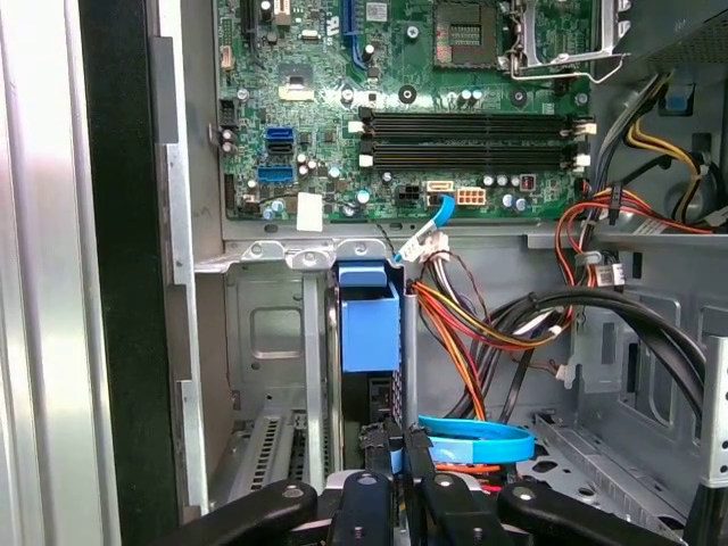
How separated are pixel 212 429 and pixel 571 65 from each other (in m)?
0.32

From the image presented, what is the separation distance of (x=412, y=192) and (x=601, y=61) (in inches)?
5.84

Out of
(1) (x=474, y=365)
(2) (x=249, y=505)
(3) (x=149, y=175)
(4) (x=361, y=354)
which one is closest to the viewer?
(2) (x=249, y=505)

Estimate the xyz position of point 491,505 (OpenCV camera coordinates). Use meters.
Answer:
(0.029, 0.051, 0.101)

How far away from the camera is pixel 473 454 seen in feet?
0.55

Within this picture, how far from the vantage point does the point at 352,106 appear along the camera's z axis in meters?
0.29

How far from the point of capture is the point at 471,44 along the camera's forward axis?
11.66 inches

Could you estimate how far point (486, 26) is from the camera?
29.6cm

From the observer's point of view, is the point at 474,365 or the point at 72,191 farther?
the point at 72,191

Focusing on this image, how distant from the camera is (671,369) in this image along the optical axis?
21.6cm

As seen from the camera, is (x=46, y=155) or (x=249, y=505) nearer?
(x=249, y=505)

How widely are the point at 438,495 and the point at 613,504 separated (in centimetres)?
18.5

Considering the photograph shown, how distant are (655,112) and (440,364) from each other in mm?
241

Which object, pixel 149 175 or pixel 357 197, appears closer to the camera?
pixel 149 175

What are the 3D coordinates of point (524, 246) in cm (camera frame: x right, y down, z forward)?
(11.7, -2.3, 32.5)

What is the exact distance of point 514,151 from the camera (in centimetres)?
30.1

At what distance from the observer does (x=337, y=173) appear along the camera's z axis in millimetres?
294

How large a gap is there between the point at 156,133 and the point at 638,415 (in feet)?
0.96

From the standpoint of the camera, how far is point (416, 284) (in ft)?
0.93

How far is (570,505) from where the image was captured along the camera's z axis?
0.10 m

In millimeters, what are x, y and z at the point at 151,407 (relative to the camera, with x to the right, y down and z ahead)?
(-68, 42, 144)

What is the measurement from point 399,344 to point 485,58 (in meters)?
0.22

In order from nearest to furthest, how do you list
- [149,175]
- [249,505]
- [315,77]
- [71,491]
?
[249,505] → [149,175] → [315,77] → [71,491]
